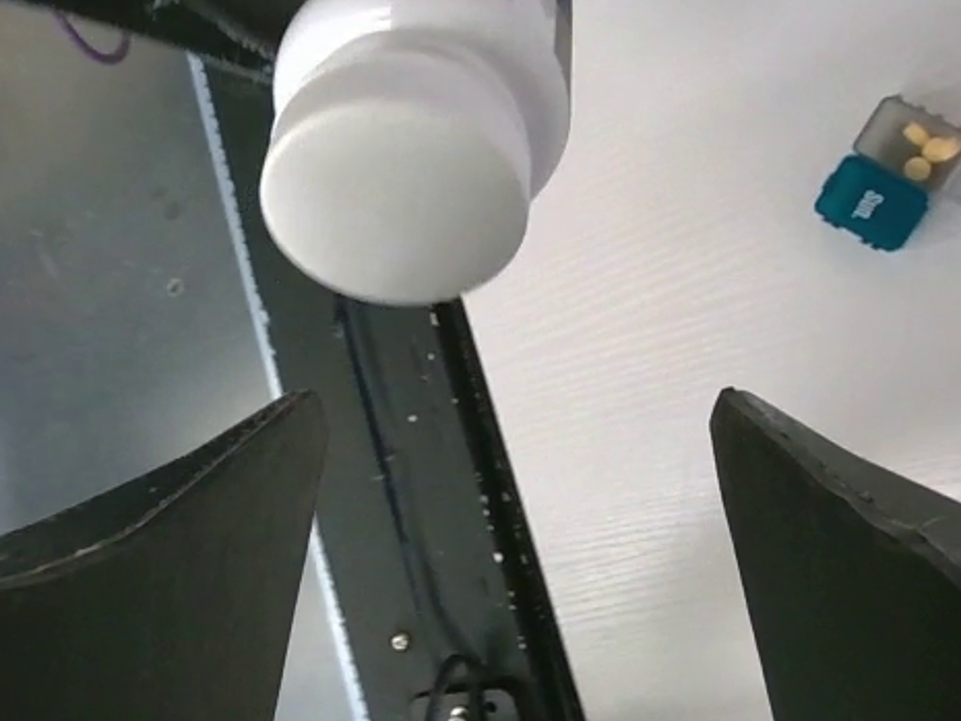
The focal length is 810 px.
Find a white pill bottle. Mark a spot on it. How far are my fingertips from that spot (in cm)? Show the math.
Where the fingertips would meet: pixel (517, 406), depth: about 14.9 cm
White pill bottle: pixel (420, 87), depth: about 10.8 cm
Forward = object depth - fingertip depth = 10.8 - 14.9 = -4.1 cm
Right of the fingertips: about -1.3 cm
Down from the fingertips: about -4.7 cm
Total distance = sqrt(forward^2 + right^2 + down^2) = sqrt((-4.1)^2 + (-1.3)^2 + (-4.7)^2) = 6.4 cm
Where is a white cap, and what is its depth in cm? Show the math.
Pixel: (397, 160)
Edges: (270, 153), (529, 196)
Size in pixels = sqrt((529 - 270)^2 + (196 - 153)^2) = 263 px
Real size: about 3.7 cm
Distance = focal length * real size / size in pixels = 810 * 3.7 / 263 = 11.4 cm
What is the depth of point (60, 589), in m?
0.066
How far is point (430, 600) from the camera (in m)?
0.456
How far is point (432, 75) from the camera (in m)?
0.109
